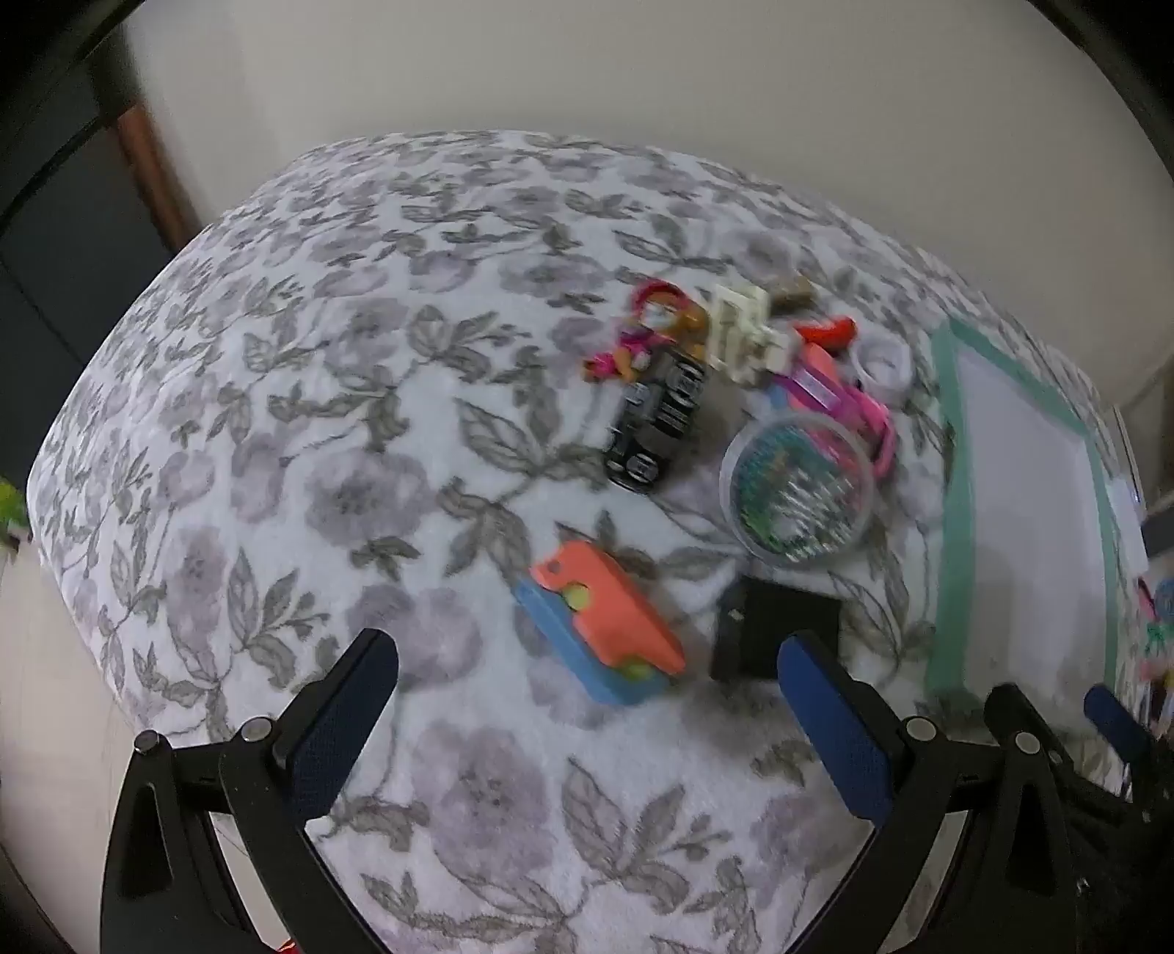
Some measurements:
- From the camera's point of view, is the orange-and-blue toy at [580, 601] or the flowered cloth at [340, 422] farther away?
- The flowered cloth
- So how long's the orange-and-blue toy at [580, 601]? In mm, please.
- 69 millimeters
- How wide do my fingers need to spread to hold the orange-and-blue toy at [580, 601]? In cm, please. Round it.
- 4 centimeters
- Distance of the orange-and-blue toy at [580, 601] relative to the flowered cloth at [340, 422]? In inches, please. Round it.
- 7 inches
